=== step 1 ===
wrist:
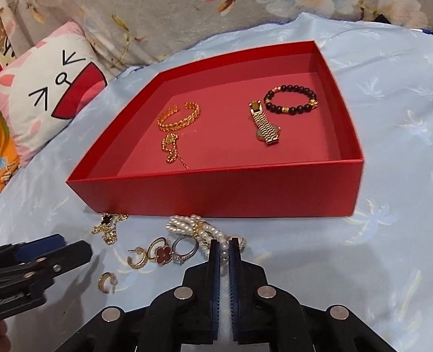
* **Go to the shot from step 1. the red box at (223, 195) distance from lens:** 5.8 in
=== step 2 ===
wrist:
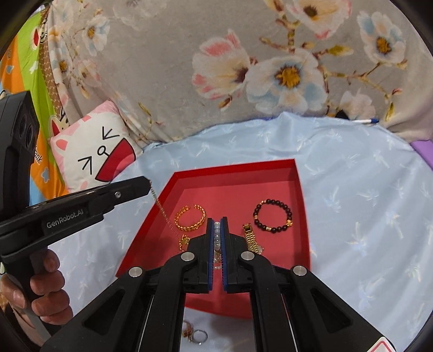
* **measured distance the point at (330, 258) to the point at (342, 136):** 10.9 in
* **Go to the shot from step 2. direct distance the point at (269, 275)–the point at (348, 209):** 9.2 in
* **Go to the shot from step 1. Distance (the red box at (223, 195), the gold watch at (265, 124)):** 4.1 in
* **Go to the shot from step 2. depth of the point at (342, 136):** 11.6 in
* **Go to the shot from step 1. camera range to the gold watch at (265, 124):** 8.6 in
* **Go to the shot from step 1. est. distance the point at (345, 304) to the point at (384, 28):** 18.4 in
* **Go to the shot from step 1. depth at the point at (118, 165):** 10.3 in
